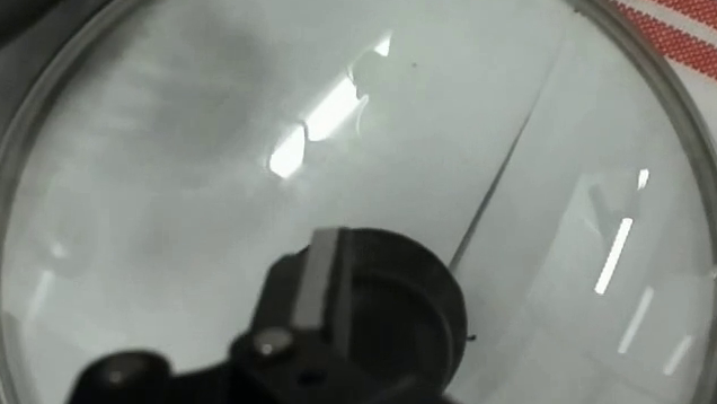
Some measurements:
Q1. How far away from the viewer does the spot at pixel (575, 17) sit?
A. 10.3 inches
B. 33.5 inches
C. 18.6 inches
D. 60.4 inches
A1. A.

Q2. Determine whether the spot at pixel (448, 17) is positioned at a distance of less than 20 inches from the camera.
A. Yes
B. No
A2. A.

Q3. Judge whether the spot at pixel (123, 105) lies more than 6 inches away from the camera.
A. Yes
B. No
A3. A.

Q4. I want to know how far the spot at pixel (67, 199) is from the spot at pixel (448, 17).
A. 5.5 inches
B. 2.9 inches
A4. A.

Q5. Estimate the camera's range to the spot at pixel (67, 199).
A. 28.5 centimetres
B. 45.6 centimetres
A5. A.

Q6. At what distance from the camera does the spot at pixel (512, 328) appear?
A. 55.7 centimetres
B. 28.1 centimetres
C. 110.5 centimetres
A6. B.

